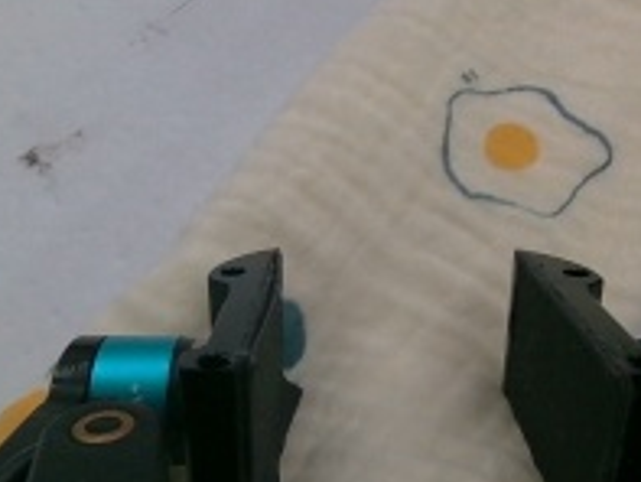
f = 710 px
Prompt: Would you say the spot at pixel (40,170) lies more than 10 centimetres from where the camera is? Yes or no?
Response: yes

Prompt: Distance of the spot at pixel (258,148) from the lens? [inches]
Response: 5.3 inches

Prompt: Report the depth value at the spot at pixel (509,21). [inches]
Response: 6.1 inches

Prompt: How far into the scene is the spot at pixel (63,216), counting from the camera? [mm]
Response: 134 millimetres

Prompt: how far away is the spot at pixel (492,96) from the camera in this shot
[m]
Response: 0.141 metres

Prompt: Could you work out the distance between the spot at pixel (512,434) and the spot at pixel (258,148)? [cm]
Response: 7.0 centimetres

